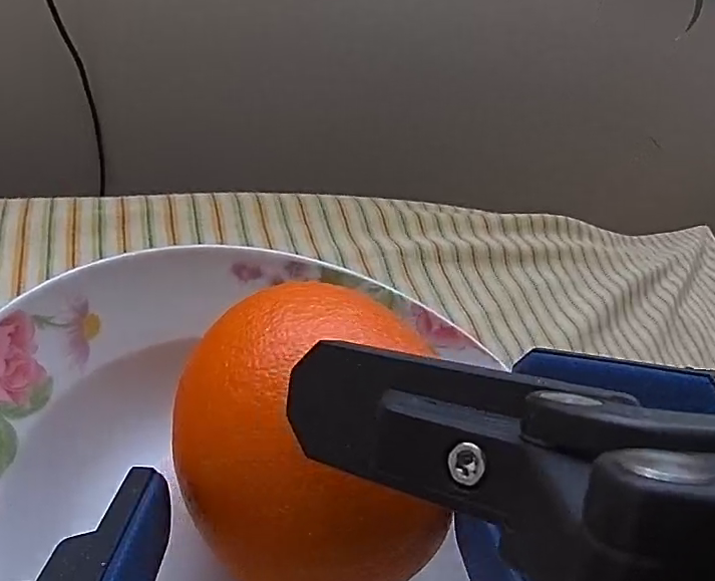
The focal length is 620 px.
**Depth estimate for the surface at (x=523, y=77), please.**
It's roughly 17.5 inches from the lens.

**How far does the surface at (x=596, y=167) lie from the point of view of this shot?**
Maybe 21.6 inches.

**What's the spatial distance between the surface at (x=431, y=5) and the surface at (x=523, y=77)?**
Best guess: 4.2 inches.

